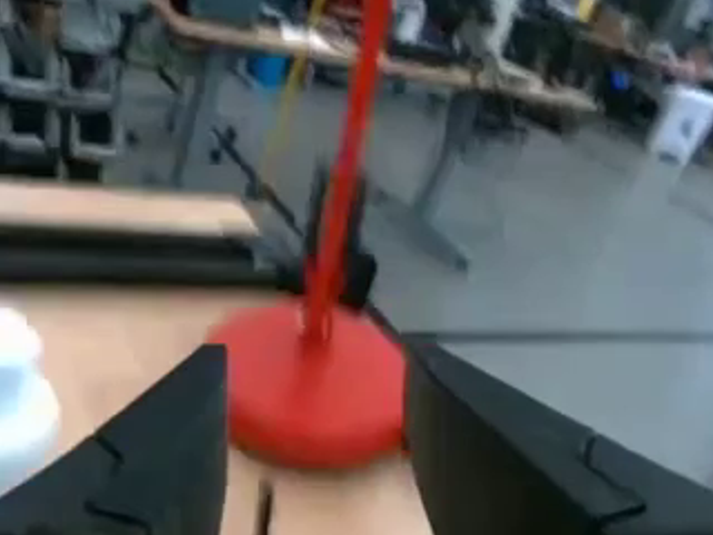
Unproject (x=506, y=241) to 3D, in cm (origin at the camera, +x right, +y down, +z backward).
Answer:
(67.7, -12.2, -349.8)

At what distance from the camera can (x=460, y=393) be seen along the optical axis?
0.090 metres

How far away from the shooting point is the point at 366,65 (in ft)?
1.238

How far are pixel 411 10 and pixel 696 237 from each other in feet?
8.790

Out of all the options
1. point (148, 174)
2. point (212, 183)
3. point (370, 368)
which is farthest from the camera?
point (212, 183)

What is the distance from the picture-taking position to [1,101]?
187.0 cm

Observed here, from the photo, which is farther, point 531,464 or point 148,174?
point 148,174

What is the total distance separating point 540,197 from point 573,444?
4.350 metres

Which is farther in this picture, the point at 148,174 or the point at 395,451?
the point at 148,174

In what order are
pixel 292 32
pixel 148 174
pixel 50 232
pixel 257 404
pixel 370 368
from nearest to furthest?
pixel 257 404
pixel 370 368
pixel 50 232
pixel 292 32
pixel 148 174

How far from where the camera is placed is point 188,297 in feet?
1.837

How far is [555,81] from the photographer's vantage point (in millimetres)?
2999

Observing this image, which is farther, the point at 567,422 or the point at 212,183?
the point at 212,183

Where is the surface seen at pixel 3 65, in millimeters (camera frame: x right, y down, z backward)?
(-955, -547, -1820)

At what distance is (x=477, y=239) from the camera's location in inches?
133.24

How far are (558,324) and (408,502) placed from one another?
251.8 cm

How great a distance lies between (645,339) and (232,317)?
9.116ft

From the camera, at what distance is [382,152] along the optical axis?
3.912 m

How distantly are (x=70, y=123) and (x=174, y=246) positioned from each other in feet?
5.261

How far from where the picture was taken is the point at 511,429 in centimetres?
8.0

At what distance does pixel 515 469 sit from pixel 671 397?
2793 mm

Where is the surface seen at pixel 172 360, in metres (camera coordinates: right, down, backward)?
(-0.127, 0.064, -0.486)

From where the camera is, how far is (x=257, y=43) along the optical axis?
6.473 ft
